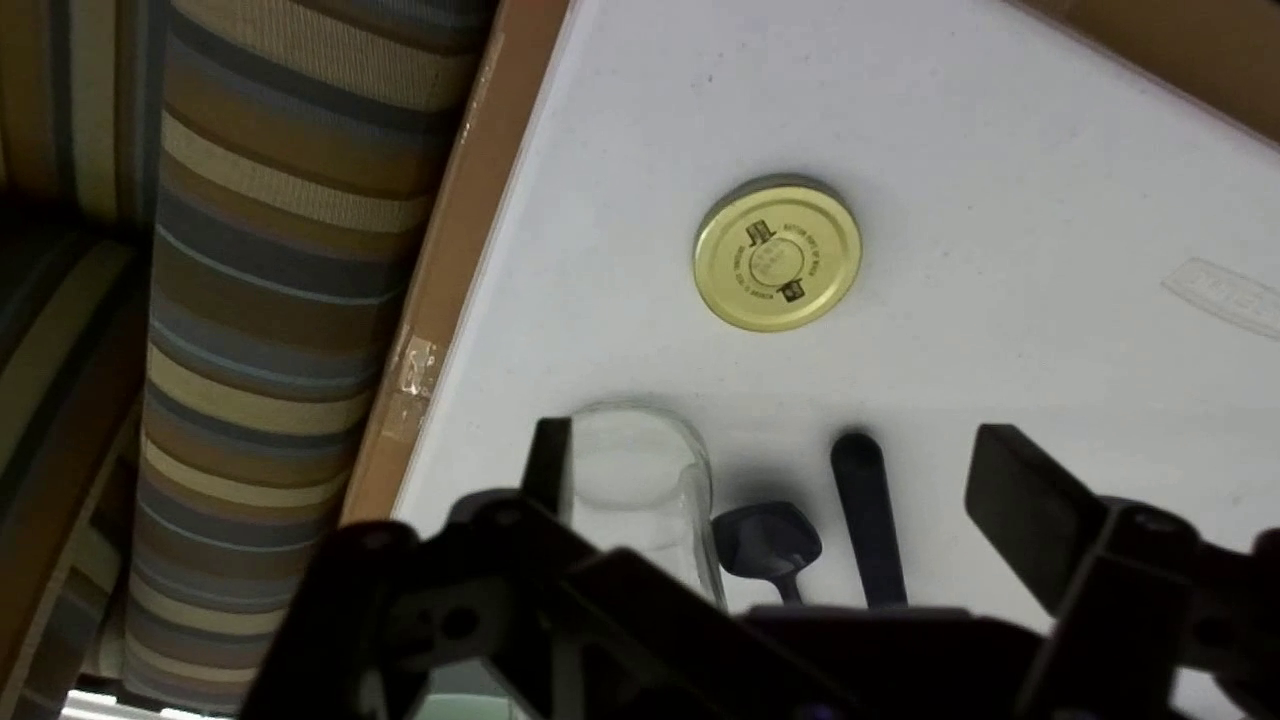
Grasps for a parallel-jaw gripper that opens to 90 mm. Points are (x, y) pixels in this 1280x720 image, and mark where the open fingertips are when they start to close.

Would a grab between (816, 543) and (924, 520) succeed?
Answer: Yes

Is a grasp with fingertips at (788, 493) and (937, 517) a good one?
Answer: Yes

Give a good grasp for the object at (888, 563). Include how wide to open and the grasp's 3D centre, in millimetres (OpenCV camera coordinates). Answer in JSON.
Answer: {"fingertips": [[823, 523], [908, 504]], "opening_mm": 45, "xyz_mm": [119, 79, 385]}

